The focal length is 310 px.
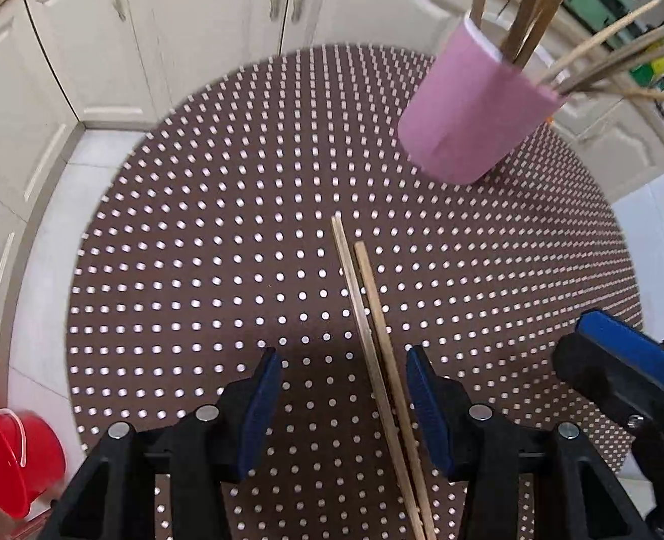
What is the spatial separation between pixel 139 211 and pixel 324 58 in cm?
19.5

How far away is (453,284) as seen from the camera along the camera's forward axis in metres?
0.187

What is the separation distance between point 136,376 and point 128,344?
1.8cm

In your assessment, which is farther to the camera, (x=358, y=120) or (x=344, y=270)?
(x=358, y=120)

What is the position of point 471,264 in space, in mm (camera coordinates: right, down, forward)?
(94, -4, 195)

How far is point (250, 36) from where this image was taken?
1.770 ft

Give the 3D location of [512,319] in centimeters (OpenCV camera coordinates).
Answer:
(12.6, 3.4, 19.0)

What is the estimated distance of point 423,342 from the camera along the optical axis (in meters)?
0.175

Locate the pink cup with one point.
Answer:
[473, 115]

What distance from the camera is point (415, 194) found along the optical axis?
7.91 inches

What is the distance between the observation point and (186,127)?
182mm

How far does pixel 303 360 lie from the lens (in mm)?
158

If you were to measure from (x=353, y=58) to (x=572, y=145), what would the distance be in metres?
0.792

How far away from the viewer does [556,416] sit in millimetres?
176

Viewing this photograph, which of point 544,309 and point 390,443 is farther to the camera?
point 544,309

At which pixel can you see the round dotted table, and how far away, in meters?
(191, 277), 0.158 meters

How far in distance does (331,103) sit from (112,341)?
21.6 centimetres

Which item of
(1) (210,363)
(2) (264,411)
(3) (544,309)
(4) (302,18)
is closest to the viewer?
(2) (264,411)

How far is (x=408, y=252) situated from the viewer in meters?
0.187
